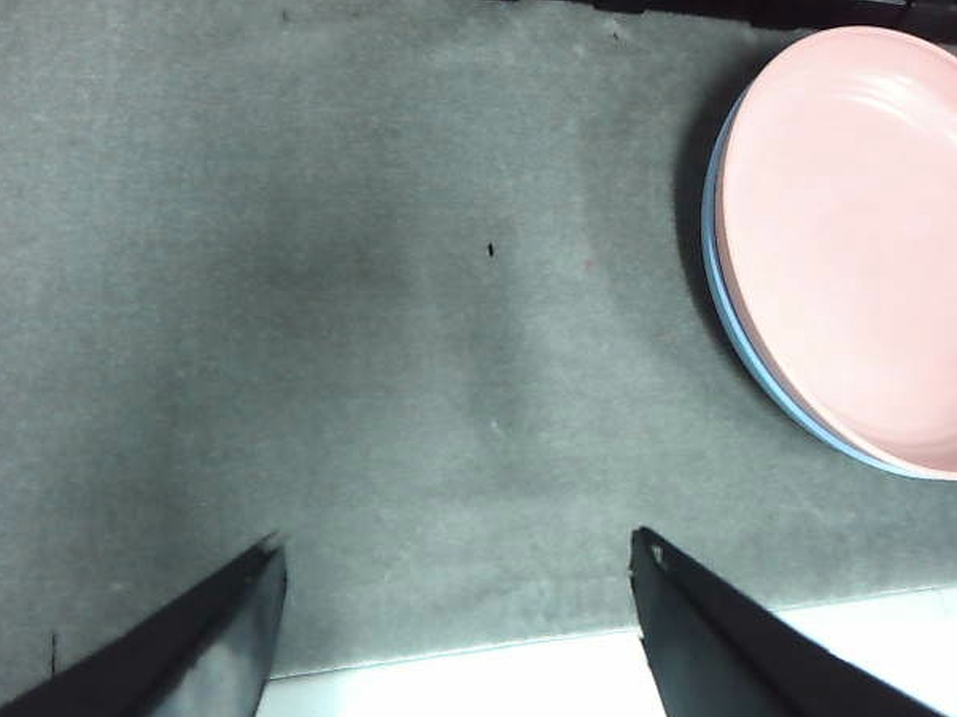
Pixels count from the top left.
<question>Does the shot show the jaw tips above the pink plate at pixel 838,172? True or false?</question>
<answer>False.</answer>
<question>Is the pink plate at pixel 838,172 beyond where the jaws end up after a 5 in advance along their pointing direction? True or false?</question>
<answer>True.</answer>
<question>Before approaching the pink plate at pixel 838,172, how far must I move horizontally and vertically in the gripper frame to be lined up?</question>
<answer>It's 17 cm right and 4 cm up.</answer>
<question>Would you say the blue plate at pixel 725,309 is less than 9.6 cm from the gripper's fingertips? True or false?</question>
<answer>False.</answer>
